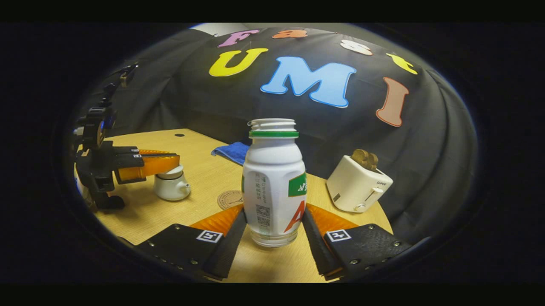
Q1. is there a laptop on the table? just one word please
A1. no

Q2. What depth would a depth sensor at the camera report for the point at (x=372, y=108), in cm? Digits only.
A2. 38.0

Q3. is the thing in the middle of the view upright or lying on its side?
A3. it's standing upright.

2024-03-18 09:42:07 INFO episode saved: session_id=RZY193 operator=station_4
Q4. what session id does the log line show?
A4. the session id is RZY193.

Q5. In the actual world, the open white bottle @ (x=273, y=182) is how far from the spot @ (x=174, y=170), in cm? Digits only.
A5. 18.1

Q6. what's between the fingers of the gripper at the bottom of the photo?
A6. a white bottle with a green band near its neck is between the fingers.

